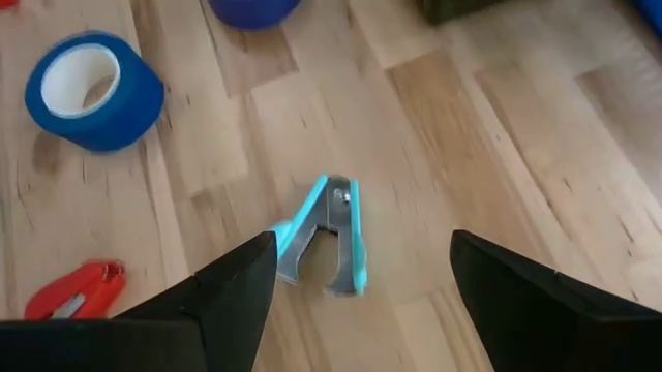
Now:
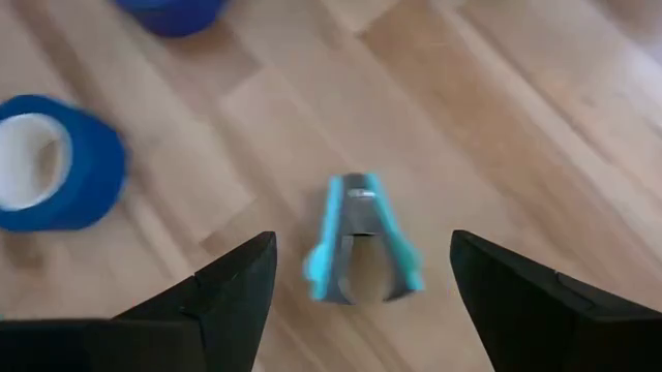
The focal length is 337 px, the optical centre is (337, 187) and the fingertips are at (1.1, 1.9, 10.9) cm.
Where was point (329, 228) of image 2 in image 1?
[301, 215]
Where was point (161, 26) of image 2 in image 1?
[228, 15]
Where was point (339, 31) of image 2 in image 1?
[375, 63]
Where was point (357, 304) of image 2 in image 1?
[300, 283]
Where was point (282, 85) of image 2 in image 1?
[309, 90]
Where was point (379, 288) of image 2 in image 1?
[324, 276]
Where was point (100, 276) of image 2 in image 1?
[100, 201]
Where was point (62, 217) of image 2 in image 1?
[88, 137]
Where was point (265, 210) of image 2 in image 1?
[255, 184]
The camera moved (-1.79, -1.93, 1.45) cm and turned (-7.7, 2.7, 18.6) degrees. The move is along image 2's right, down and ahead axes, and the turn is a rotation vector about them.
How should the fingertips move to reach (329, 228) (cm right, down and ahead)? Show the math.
In image 1: (301, 215)
Lens distortion: small
Corrected for the turn = (301, 215) rotated by (7.7, -2.7, -18.6) degrees = (289, 183)
Parallax in y = 183 - 228 = -45 px
Pixels from centre = 183 - 187 = -4 px
Depth = (focal length * move down - pixels from centre * move ahead) / parallax = (337 * (-1.93) - (-4) * 1.45) / (-45) = (-650.41 - (-5.8)) / (-45) = -644.61 / (-45) = 14.3 cm
Right of the camera = (x - centre x) * depth / focal length = (329 - 337) * 14.3 / 337 = -0.3 cm
Down from the camera = (y - centre y) * depth / focal length = (228 - 187) * 14.3 / 337 = 1.7 cm
Offset = (right, down, depth) - fingertips = (-0.3, 1.7, 14.3) - (1.1, 1.9, 10.9) = (-1.4, -0.2, 3.4) cm
Would the fingertips close on that exact spot? no
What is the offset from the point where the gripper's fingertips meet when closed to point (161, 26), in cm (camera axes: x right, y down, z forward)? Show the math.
In image 1: (228, 15)
Lens distortion: small
Corrected for the turn = (228, 15) rotated by (7.7, -2.7, -18.6) degrees = (139, 2)
Parallax in y = 2 - 26 = -24 px
Pixels from centre = 2 - 187 = -185 px
Depth = (focal length * move down - pixels from centre * move ahead) / parallax = (337 * (-1.93) - (-185) * 1.45) / (-24) = (-650.41 - (-268.25)) / (-24) = -382.16 / (-24) = 15.9 cm
Right of the camera = (x - centre x) * depth / focal length = (161 - 337) * 15.9 / 337 = -8.3 cm
Down from the camera = (y - centre y) * depth / focal length = (26 - 187) * 15.9 / 337 = -7.6 cm
Offset = (right, down, depth) - fingertips = (-8.3, -7.6, 15.9) - (1.1, 1.9, 10.9) = (-9.4, -9.5, 5.0) cm
Would the fingertips close on that exact spot? no
